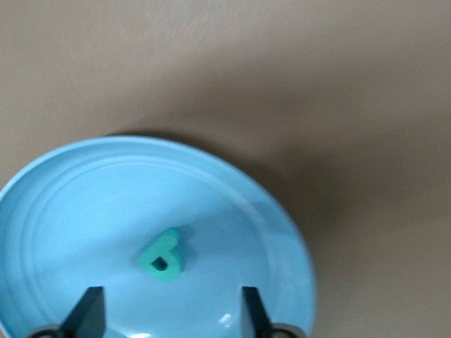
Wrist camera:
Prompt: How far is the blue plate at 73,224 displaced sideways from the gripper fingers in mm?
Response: 63 mm to the left

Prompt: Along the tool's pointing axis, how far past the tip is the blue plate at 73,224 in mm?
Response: 48 mm

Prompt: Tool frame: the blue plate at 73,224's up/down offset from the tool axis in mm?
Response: 27 mm up

